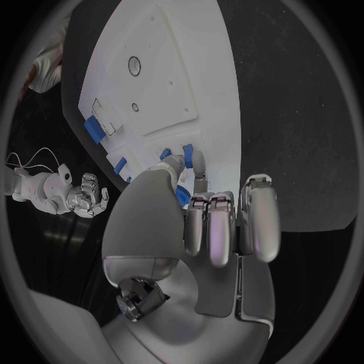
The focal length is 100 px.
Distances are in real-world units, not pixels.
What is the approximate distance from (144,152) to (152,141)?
4.8cm

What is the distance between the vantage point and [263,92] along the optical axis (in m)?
0.072

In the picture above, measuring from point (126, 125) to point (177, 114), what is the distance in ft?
0.399

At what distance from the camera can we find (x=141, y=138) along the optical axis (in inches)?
7.25

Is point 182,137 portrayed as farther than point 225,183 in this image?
No

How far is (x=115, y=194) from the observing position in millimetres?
1140

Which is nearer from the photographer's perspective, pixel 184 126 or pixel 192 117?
pixel 192 117

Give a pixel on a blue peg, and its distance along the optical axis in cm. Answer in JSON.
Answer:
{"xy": [189, 158], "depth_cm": 13.1}

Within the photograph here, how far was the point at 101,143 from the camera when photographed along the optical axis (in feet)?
0.855

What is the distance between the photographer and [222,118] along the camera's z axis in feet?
0.354

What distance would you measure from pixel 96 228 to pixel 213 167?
1.417 meters

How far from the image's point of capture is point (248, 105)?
89 millimetres

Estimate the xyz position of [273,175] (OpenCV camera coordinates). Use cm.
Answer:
(14.5, -1.1, 12.8)

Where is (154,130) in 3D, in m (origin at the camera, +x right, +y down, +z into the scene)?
(-0.046, -0.067, 0.148)

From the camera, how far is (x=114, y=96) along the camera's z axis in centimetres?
13.4

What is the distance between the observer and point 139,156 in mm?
227

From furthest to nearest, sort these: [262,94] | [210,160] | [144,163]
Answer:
[144,163], [210,160], [262,94]

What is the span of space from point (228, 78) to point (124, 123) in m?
0.190
